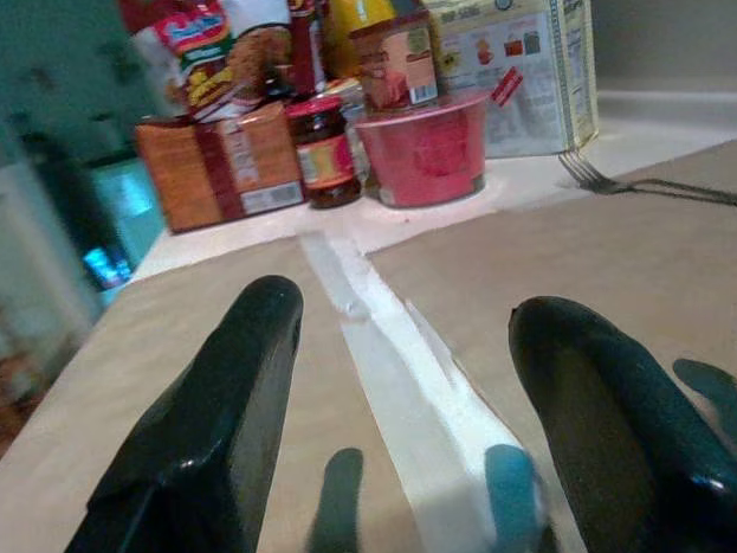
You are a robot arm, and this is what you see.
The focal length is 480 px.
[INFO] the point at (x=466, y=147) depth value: 16.5 in
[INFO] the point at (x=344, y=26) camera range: 20.3 in
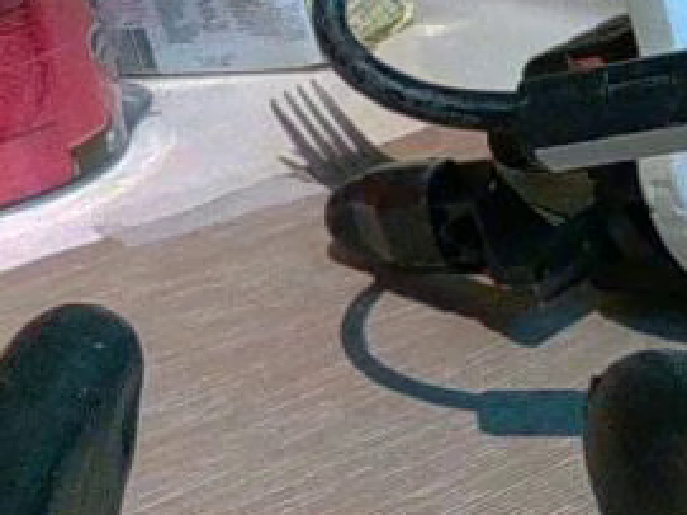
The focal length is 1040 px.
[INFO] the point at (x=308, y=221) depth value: 12.8 in
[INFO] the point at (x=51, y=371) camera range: 3.4 in
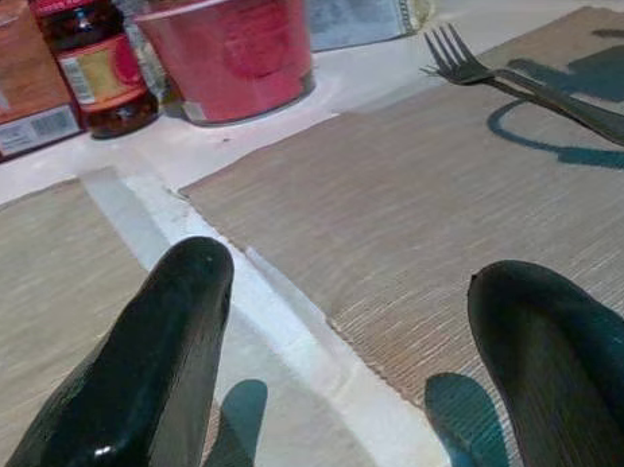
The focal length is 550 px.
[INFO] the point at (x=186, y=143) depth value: 15.1 in
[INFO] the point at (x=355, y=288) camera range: 7.6 in
